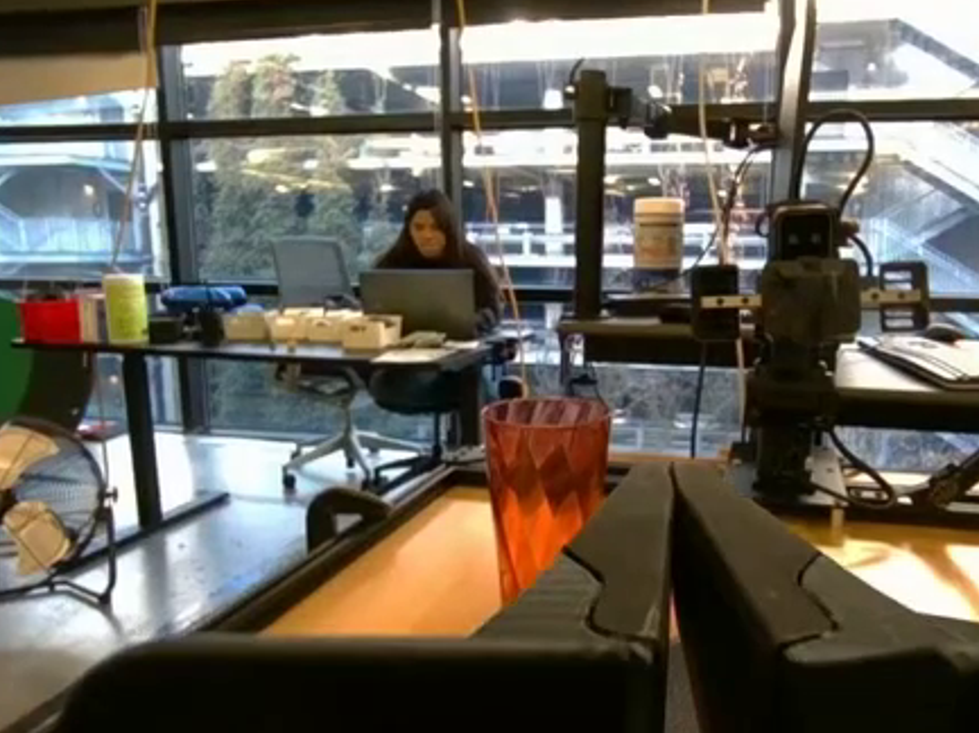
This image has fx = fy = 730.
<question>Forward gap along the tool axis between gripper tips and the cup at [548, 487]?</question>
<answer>0.336 meters</answer>
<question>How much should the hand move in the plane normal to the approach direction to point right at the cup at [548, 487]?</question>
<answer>Left by 0.044 meters, then down by 0.185 meters</answer>
